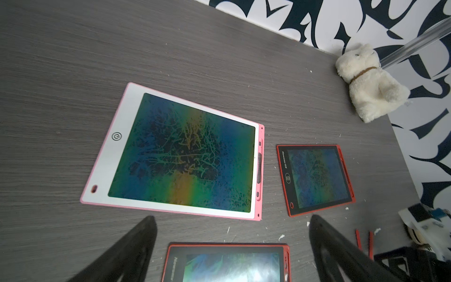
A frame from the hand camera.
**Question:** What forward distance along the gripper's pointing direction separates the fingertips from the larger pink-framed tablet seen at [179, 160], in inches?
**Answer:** 7

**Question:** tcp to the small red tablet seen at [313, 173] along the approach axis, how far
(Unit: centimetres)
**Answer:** 24

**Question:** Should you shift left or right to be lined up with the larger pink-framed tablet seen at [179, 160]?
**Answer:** left

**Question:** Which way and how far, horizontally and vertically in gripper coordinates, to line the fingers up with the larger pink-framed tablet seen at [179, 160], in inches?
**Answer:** left: 3; down: 3

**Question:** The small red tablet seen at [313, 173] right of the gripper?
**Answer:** yes

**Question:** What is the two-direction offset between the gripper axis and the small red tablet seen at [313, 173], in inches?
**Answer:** right: 8; down: 6

